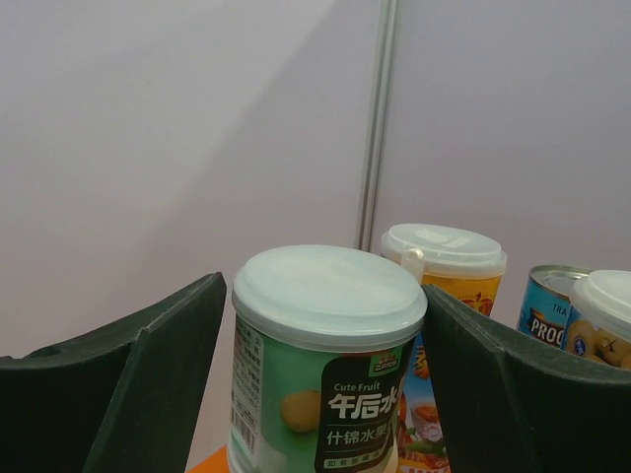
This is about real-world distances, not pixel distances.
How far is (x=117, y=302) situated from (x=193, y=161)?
7.57 inches

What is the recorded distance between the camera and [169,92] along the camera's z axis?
17.42 inches

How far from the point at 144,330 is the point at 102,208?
14.76 inches

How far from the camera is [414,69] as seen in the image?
2.477ft

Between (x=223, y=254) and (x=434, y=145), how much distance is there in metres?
0.464

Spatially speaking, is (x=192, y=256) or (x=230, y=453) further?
(x=192, y=256)

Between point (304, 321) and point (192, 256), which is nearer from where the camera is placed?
point (304, 321)

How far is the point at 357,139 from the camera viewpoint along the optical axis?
0.787m

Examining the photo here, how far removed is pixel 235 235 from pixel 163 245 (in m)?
0.118

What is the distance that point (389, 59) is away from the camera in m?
0.773

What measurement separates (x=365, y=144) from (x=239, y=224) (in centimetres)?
37.1

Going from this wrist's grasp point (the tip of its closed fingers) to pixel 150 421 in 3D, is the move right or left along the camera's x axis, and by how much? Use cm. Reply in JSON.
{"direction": "left", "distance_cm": 4.0}

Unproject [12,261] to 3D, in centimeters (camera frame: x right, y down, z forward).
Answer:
(-28.3, 2.0, 34.9)

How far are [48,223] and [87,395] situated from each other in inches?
14.91

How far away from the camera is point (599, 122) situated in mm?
605

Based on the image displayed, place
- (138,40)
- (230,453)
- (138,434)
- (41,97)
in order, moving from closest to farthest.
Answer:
(138,434), (230,453), (41,97), (138,40)

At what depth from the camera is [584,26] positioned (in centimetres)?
59.7

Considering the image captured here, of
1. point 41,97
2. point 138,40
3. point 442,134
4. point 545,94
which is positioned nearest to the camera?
point 41,97

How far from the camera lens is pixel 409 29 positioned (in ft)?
2.452

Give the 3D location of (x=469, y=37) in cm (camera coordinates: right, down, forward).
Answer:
(26.9, -36.6, 69.0)

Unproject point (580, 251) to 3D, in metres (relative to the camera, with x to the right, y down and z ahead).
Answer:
(0.438, 0.020, 0.645)

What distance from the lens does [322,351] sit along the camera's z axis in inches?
4.28

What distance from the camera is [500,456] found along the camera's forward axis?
7.9 cm

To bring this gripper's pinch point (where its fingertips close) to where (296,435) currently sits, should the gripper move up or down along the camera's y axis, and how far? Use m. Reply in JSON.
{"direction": "down", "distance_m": 0.042}

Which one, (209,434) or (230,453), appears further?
(209,434)

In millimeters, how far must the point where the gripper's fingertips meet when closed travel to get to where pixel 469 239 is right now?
109

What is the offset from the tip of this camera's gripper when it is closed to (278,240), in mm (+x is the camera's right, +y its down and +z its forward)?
(-72, -17, 505)
